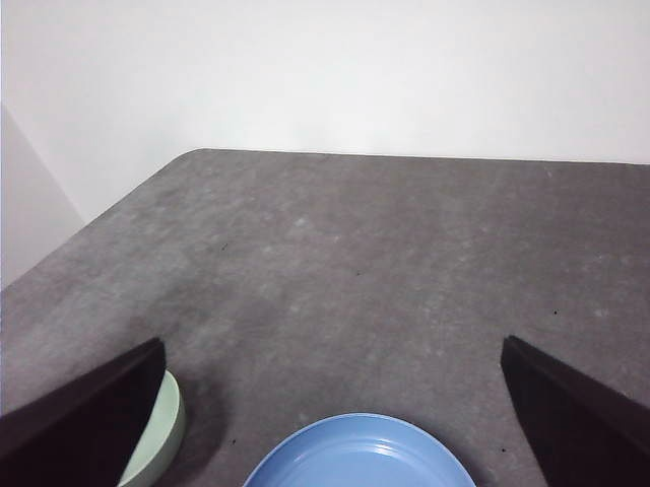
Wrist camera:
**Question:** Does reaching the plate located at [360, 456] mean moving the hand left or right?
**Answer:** right

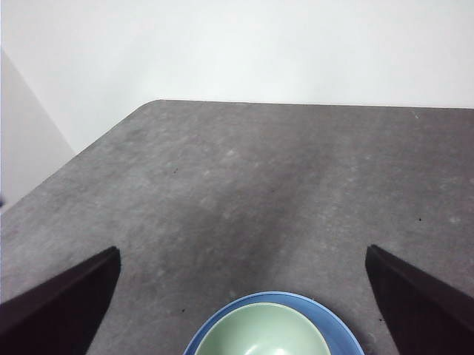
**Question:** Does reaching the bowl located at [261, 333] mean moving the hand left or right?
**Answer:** right

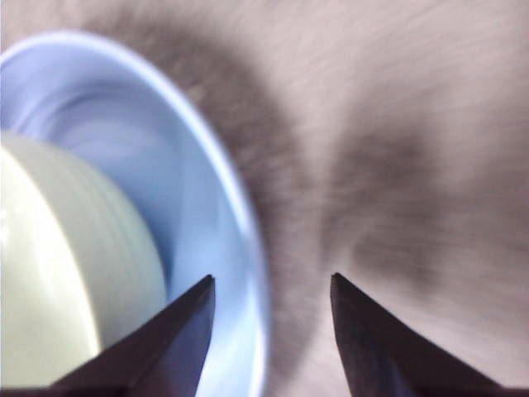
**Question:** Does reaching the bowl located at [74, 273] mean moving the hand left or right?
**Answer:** left

